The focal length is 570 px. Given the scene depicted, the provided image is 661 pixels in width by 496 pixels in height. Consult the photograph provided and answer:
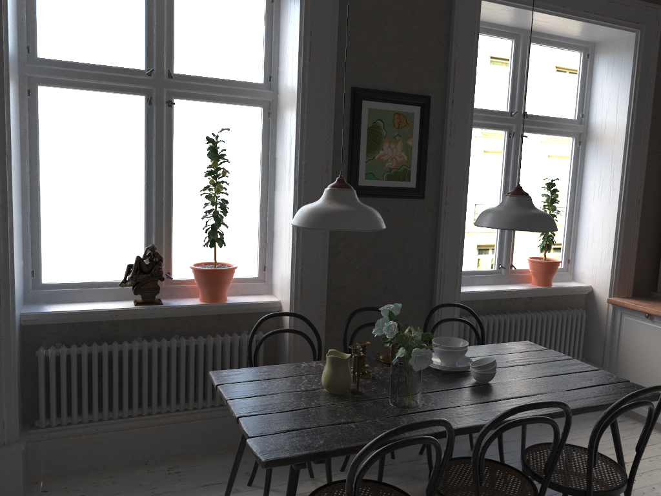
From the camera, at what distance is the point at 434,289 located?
3.63 meters

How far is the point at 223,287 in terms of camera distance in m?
3.25

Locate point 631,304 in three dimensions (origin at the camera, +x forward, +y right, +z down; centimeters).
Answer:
(405, 196, 40)

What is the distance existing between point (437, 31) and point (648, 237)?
2.36 metres

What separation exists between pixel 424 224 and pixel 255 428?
1849 millimetres

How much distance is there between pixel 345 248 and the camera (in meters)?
3.34

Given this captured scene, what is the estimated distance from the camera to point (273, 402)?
7.62 feet

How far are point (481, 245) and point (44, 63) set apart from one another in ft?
22.2

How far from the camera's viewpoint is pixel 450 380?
105 inches

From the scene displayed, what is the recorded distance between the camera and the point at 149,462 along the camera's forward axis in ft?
10.6

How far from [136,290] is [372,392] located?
4.77ft

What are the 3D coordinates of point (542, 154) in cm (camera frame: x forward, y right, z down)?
(890, 292, -145)

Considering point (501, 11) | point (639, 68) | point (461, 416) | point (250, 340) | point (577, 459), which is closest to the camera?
point (461, 416)

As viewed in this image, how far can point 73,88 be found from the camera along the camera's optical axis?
118 inches

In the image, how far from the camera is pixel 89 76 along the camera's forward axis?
3005 millimetres

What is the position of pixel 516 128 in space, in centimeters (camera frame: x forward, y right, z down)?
(420, 119, -87)

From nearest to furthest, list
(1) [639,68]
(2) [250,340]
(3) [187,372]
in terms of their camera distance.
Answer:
(2) [250,340], (3) [187,372], (1) [639,68]

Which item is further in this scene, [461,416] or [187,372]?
[187,372]

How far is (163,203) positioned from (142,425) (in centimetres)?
124

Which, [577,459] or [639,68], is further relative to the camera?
[639,68]

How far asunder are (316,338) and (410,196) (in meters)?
1.04

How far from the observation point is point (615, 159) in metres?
4.24

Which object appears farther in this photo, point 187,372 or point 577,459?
point 187,372
